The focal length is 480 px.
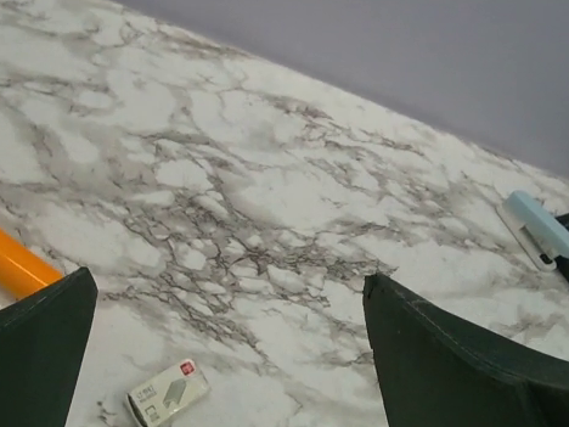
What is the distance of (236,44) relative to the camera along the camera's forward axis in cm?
65.1

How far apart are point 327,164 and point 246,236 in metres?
0.167

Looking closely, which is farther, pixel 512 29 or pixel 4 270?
pixel 512 29

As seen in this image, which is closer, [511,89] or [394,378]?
[394,378]

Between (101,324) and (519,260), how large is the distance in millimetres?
514

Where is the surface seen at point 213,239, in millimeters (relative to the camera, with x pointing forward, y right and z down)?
(446, -68, 24)

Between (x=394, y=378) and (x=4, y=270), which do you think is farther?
(x=4, y=270)

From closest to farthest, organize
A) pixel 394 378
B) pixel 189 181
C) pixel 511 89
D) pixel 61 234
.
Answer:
1. pixel 394 378
2. pixel 61 234
3. pixel 189 181
4. pixel 511 89

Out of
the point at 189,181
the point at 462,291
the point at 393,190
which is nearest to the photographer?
the point at 189,181

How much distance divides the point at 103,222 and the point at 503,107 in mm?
588

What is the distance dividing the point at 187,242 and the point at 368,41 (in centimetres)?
38.6

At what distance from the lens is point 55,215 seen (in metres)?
0.392

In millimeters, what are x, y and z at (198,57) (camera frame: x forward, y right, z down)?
(601, -110, -198)

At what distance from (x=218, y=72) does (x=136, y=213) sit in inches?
9.93

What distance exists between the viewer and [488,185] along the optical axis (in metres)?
0.699

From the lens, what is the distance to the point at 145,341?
36.2 cm

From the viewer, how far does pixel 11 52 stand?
0.478m

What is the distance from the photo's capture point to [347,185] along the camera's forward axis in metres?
0.571

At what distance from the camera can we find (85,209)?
40.7 cm

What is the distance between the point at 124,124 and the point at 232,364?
0.878ft

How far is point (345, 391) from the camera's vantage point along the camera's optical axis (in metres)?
0.411

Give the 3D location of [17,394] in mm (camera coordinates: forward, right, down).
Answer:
(94, -56, 38)

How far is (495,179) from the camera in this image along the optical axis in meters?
0.717
